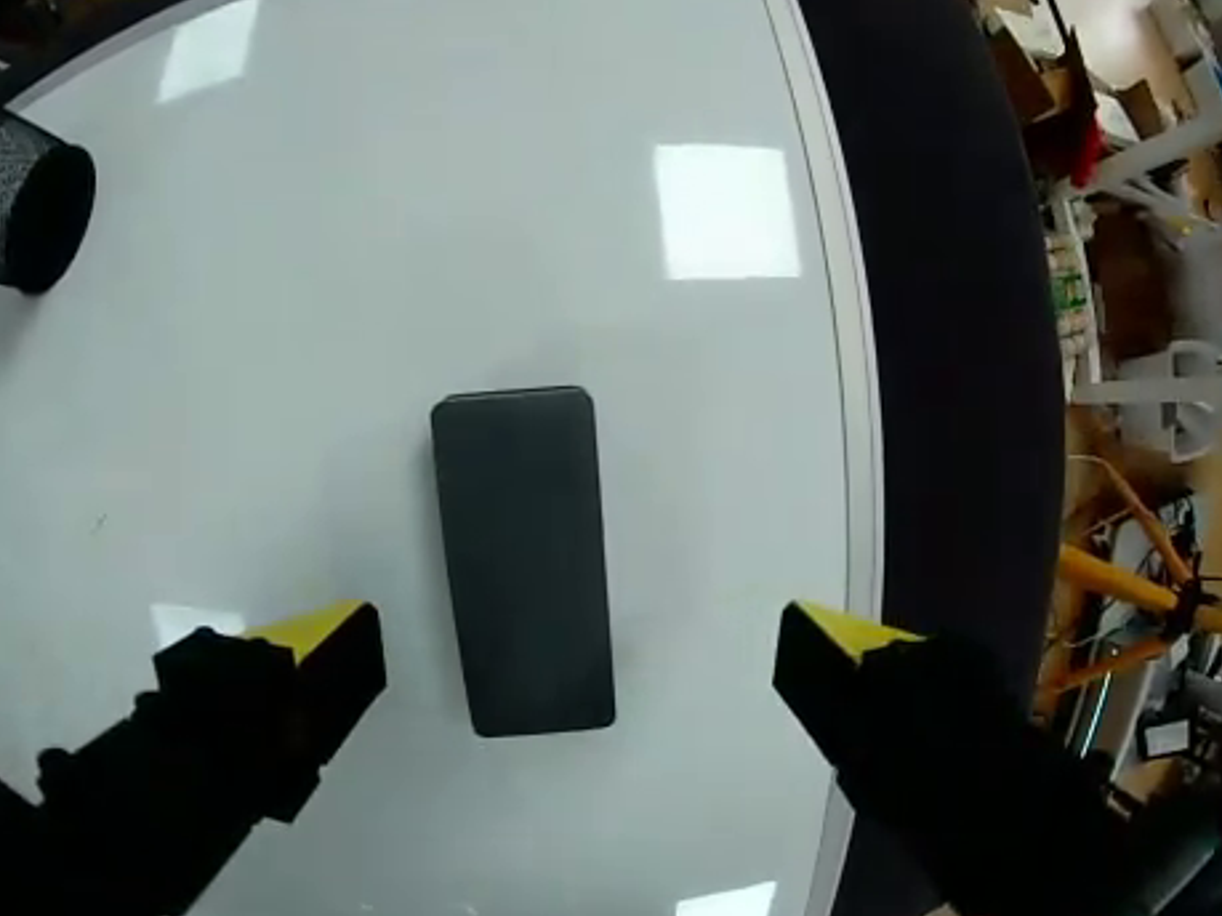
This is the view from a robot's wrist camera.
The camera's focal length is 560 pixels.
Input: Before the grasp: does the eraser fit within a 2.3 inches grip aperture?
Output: yes
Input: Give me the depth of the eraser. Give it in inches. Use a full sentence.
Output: The estimated depth of the eraser from the camera is 6.2 inches.
